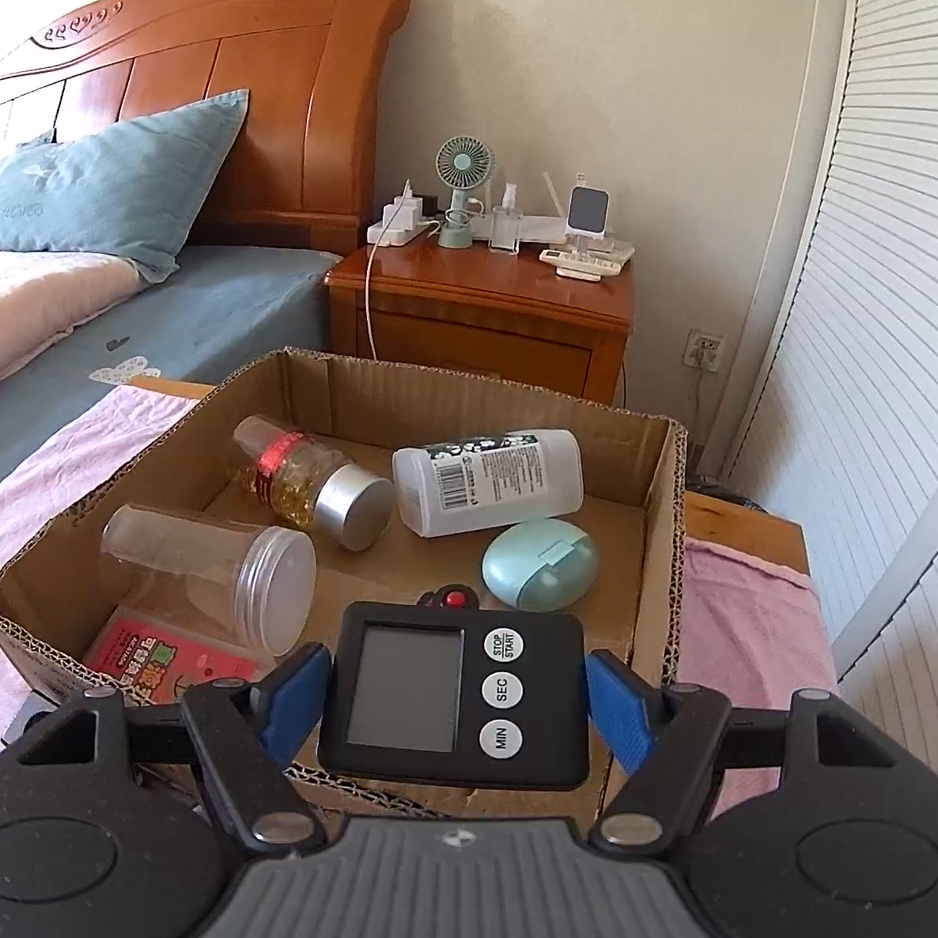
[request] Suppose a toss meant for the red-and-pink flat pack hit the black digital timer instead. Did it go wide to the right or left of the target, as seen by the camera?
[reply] right
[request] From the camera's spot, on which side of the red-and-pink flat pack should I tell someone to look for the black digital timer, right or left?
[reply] right
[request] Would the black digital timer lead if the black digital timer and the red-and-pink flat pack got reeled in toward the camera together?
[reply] yes
